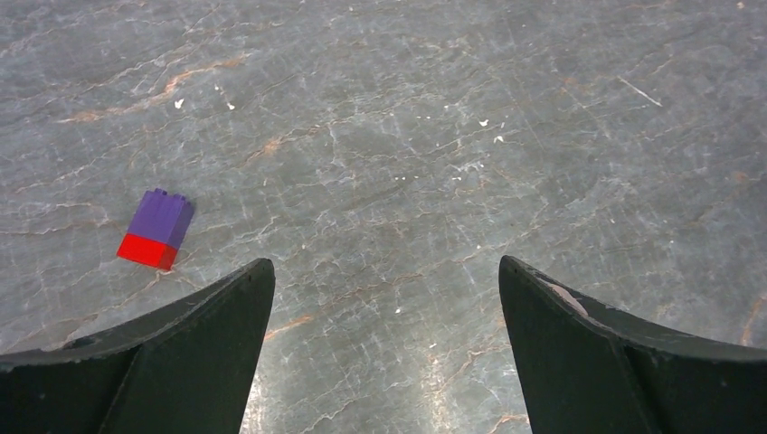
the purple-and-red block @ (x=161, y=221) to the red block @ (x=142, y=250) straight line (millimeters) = 27
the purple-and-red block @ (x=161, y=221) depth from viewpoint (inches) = 12.4
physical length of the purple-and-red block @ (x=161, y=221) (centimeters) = 5.8
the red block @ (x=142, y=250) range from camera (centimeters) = 30.6
